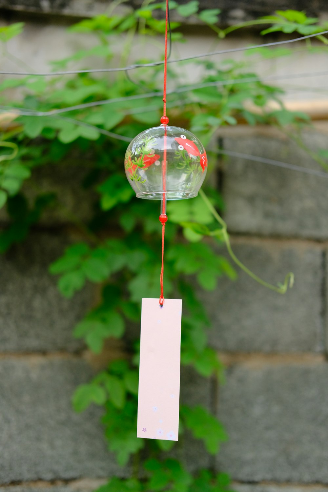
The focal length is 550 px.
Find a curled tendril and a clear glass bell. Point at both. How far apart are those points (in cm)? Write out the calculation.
Curled tendril: at (238, 262), depth ≈ 64.1 cm
Clear glass bell: at (175, 168), depth ≈ 50.5 cm
Gap in the image plane ≈ 11.9 cm
Depth gap = 64.1 - 50.5 = 13.6 cm
Distance = √(gap in the image plane² + depth gap²) = √(11.9² + 13.6²) = 18.1 cm
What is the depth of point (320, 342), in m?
0.94
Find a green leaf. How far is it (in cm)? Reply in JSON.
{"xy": [100, 328], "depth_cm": 79.7}
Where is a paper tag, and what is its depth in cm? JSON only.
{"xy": [159, 370], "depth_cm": 50.9}
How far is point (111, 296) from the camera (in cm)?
84.4
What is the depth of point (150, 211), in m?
0.82
